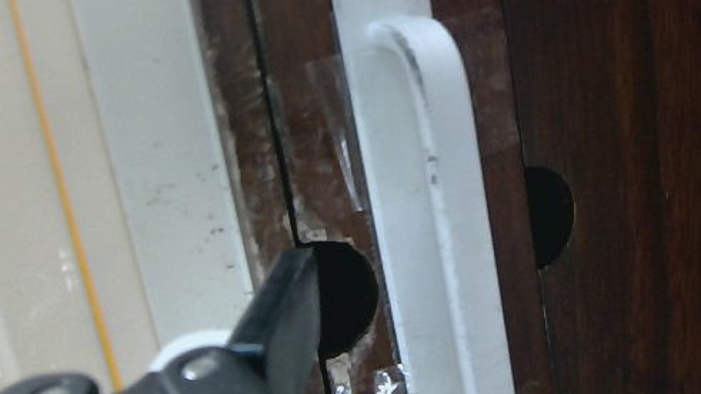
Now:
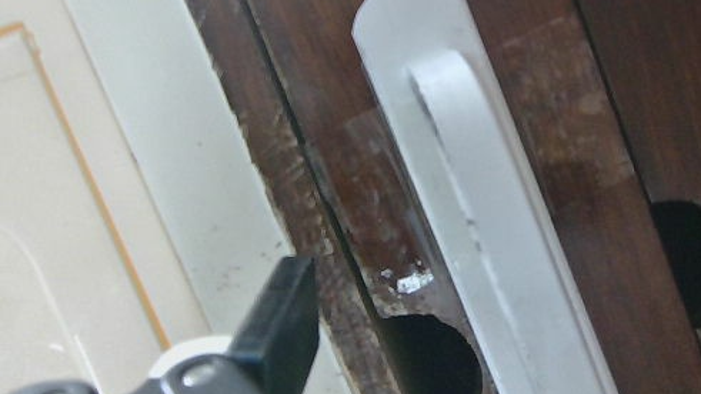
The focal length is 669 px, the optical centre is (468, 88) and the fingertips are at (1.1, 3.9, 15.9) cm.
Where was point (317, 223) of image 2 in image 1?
[264, 150]
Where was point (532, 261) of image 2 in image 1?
[471, 195]
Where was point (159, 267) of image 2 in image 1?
[90, 178]
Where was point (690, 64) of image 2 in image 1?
[569, 64]
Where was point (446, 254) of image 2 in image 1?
[372, 190]
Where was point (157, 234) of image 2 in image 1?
[95, 145]
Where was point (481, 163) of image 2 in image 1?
[449, 112]
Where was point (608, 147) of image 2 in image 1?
[505, 119]
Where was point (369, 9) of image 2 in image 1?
out of view
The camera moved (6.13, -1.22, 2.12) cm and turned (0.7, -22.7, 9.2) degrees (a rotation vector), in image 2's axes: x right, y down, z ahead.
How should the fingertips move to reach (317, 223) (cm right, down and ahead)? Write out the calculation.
Same point in image 1: (264, 150)
Lens distortion: small
Without the rotation = (264, 150) rotated by (-0.7, 22.7, -9.2) degrees = (547, 166)
Disparity in x = 547 − 317 = 230 px
Pixels from centre = 547 − 468 = 79 px
Depth = (focal length × move right − pixels from centre × move ahead) / disparity = (669 × 6.13 − 79 × 2.12) / 230 = (4100.97 − 167.48) / 230 = 3933.49 / 230 = 17.1 cm
Right of the camera = (x − centre x) × depth / focal length = (317 − 468) × 17.1 / 669 = -3.9 cm
Down from the camera = (y − centre y) × depth / focal length = (223 − 88) × 17.1 / 669 = 3.5 cm
From the fingertips = (right, down, depth) − fingertips = (-3.9, 3.5, 17.1) − (1.1, 3.9, 15.9) = (-5.0, -0.4, 1.2) cm
Is that point where the fingertips would close? no
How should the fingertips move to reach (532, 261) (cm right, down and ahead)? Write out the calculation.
Same point in image 1: (471, 195)
Lens distortion: small
Without the rotation = (471, 195) rotated by (-0.7, 22.7, -9.2) degrees = (771, 189)
Disparity in x = 771 − 532 = 239 px
Pixels from centre = 771 − 468 = 303 px
Depth = (focal length × move right − pixels from centre × move ahead) / disparity = (669 × 6.13 − 303 × 2.12) / 239 = (4100.97 − 642.36) / 239 = 3458.61 / 239 = 14.5 cm
Right of the camera = (x − centre x) × depth / focal length = (532 − 468) × 14.5 / 669 = 1.4 cm
Down from the camera = (y − centre y) × depth / focal length = (261 − 88) × 14.5 / 669 = 3.7 cm
From the fingertips = (right, down, depth) − fingertips = (1.4, 3.7, 14.5) − (1.1, 3.9, 15.9) = (0.3, -0.2, -1.4) cm
Is that point where the fingertips would close? yes
